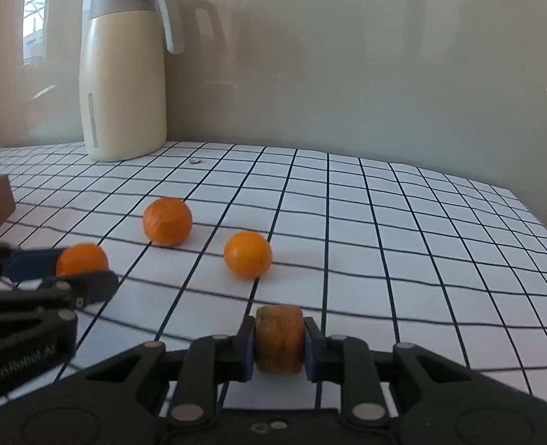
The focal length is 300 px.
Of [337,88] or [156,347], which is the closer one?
[156,347]

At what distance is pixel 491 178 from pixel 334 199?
33.6cm

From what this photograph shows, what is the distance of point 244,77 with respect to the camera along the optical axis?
436 millimetres

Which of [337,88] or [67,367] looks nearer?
[67,367]

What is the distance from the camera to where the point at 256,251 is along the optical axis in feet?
0.666

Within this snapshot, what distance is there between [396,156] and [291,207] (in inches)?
9.87

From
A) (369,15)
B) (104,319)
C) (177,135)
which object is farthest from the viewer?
(177,135)

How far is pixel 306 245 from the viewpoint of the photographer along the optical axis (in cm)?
25.3

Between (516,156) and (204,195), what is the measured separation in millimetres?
509

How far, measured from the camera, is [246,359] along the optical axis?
9.0 centimetres

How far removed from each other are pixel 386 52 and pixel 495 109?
201 millimetres

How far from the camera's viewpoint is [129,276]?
0.207m

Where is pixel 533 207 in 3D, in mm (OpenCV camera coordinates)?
(496, -43, 438)

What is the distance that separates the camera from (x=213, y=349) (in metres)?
0.086

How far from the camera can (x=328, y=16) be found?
1.220ft

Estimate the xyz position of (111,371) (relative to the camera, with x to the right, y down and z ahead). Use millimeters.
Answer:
(-45, 39, 69)

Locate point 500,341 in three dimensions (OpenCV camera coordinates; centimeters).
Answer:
(16.1, 8.0, 16.3)

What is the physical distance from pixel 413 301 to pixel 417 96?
34.4 centimetres

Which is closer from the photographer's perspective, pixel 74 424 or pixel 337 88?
pixel 74 424

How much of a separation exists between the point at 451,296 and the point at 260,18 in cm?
43.1

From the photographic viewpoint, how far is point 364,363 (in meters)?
0.076

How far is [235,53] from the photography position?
419 millimetres

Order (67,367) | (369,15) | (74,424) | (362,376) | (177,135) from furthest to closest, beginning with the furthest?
(177,135), (369,15), (67,367), (362,376), (74,424)
